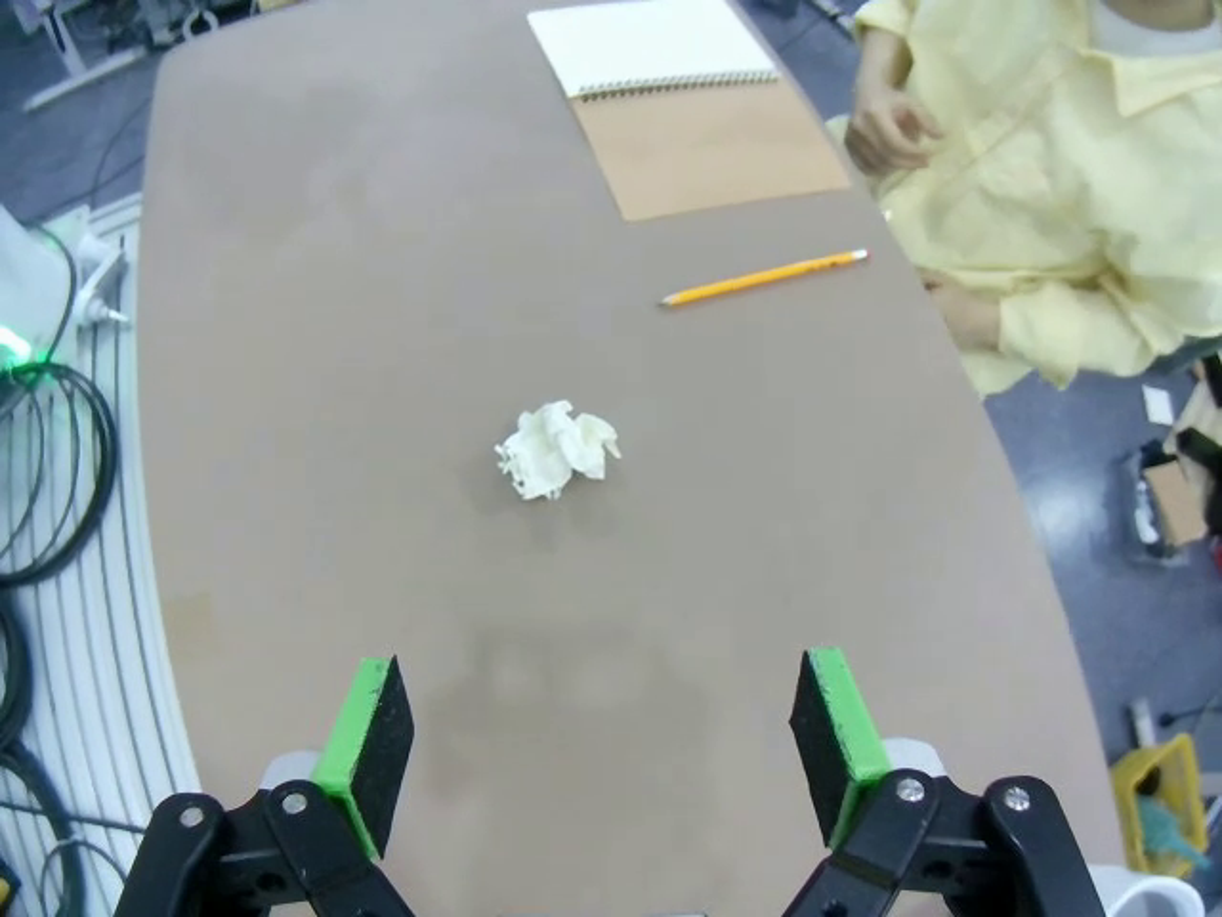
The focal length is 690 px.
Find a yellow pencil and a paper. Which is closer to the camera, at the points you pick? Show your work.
Yellow pencil: at (812, 266), depth ≈ 48.8 cm
Paper: at (554, 444), depth ≈ 41.0 cm
Compare the depths: 41.0 < 48.8
Answer: paper
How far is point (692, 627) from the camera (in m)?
0.405
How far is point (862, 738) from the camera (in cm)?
10.0
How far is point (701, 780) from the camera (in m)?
0.378
